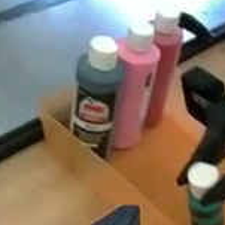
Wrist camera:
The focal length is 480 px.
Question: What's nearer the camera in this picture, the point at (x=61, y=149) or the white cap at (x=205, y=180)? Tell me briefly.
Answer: The white cap at (x=205, y=180), I think.

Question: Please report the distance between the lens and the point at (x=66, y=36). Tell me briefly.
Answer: Roughly 2218 mm.

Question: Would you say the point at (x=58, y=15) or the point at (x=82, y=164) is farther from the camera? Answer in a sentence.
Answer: The point at (x=58, y=15) is the farther one.

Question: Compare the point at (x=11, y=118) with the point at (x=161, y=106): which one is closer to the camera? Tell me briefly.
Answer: the point at (x=161, y=106)

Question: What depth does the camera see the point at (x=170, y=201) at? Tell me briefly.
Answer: 554 mm, roughly.

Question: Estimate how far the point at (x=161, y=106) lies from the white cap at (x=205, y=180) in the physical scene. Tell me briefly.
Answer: Best guess: 215 mm.

